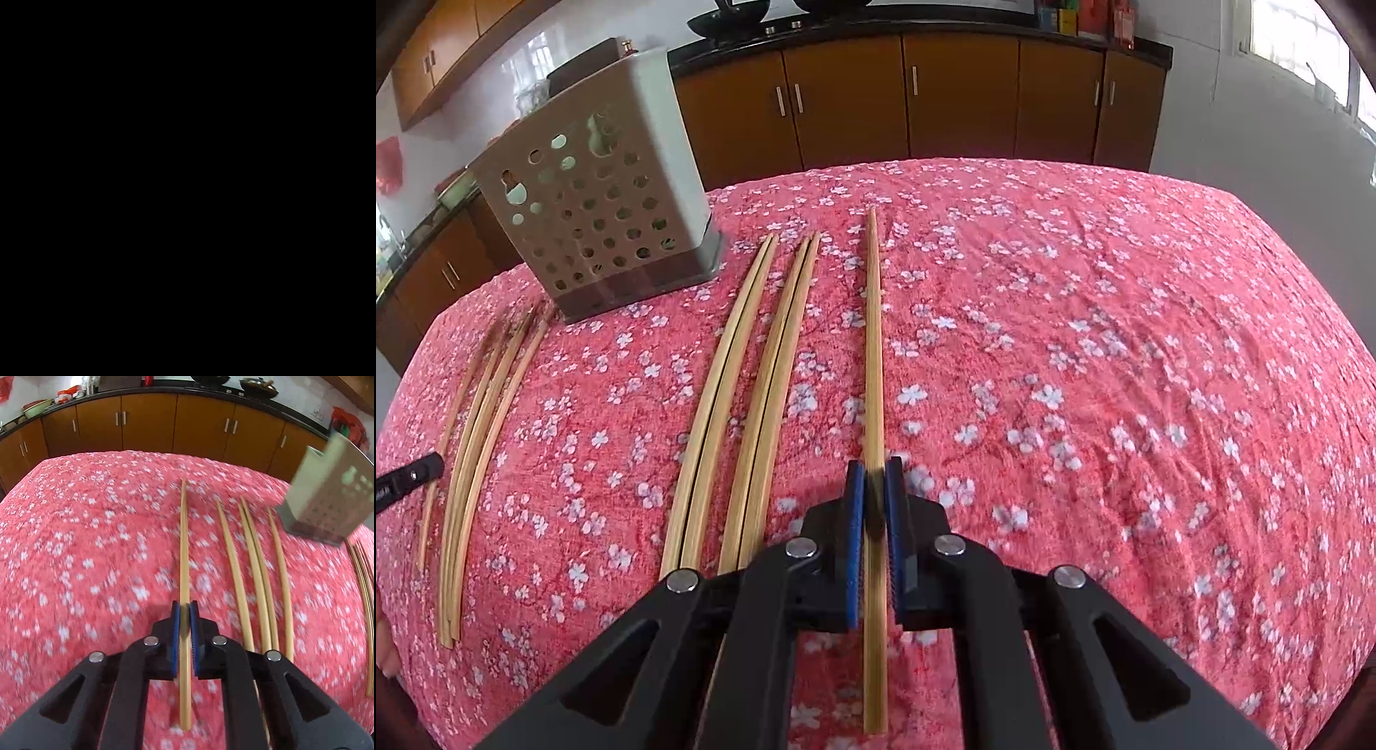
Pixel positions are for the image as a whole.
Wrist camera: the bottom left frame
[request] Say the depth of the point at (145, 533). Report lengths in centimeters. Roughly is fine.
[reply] It's roughly 17 centimeters from the lens.
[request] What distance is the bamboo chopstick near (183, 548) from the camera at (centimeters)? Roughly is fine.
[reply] 16 centimeters, roughly.
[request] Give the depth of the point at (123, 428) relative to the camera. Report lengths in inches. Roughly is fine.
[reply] Roughly 37 inches.
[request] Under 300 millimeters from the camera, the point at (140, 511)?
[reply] yes
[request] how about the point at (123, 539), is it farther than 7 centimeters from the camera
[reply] yes
